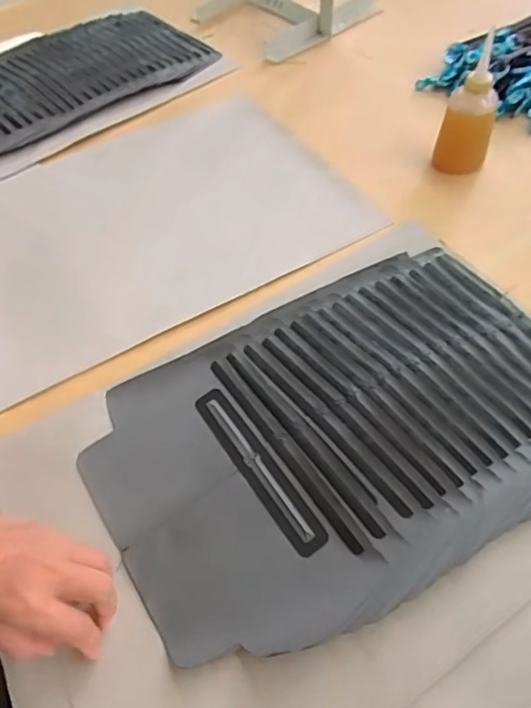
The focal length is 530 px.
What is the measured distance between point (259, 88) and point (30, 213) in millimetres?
421

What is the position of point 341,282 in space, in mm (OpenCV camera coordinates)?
(84, -80, 587)

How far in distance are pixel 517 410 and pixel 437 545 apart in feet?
0.499

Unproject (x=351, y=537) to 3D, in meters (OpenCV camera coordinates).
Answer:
(0.070, 0.149, 0.435)

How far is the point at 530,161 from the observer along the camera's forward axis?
686 millimetres

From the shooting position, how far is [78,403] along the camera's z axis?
522mm

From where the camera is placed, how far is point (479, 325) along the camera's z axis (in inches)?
21.24

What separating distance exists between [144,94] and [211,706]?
812 millimetres

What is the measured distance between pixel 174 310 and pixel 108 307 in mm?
85

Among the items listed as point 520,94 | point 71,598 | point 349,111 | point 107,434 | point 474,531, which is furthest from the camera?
point 349,111

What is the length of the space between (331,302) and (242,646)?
33.7cm

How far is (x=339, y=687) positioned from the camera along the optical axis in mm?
378

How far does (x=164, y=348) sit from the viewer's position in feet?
1.804

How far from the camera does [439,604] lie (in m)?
0.398

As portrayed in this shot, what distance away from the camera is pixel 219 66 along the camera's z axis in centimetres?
86.4

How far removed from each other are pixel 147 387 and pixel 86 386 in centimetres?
6.2

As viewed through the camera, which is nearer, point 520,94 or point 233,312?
point 233,312

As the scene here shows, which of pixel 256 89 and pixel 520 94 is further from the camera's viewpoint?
pixel 256 89

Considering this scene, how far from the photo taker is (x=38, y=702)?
0.382 metres

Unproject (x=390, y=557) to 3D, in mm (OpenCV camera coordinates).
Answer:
(99, 161, 423)

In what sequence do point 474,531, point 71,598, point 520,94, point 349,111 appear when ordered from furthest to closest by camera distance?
1. point 349,111
2. point 520,94
3. point 474,531
4. point 71,598

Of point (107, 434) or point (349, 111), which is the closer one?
point (107, 434)

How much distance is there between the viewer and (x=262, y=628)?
0.402 meters
